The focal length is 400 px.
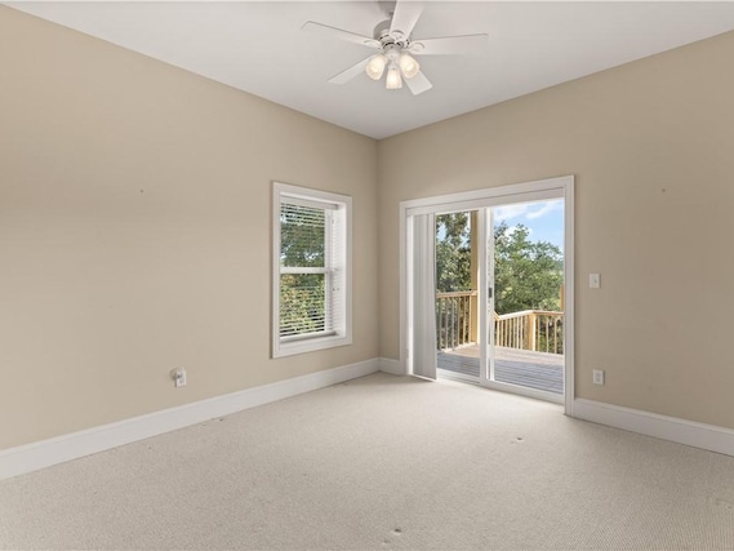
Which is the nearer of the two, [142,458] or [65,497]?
[65,497]

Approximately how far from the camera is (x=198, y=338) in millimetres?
3361

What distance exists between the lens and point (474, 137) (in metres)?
3.99

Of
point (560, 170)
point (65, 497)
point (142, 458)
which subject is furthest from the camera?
point (560, 170)

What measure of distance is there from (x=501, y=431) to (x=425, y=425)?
1.91ft

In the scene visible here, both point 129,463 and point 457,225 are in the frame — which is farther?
point 457,225

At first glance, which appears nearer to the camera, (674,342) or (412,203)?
(674,342)

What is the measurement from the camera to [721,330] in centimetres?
262

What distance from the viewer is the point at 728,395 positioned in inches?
102

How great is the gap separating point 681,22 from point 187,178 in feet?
11.9

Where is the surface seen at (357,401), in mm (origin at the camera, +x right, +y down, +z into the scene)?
(-79, 1179, 3783)

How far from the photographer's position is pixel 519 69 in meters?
3.13

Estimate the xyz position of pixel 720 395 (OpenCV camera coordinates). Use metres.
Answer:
(2.39, 0.81, 2.63)

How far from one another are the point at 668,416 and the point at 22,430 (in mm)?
4292

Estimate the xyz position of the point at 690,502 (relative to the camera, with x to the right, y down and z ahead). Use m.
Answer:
(1.72, 1.20, 2.07)

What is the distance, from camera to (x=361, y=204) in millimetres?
4718

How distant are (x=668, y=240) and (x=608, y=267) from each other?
44cm

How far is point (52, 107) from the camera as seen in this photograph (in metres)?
2.66

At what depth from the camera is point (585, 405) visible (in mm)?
3250

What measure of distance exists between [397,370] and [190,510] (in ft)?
9.48

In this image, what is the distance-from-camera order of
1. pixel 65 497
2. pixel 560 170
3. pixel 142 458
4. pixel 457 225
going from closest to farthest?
pixel 65 497
pixel 142 458
pixel 560 170
pixel 457 225

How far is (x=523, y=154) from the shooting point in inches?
143

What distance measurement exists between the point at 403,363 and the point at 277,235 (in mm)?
2054
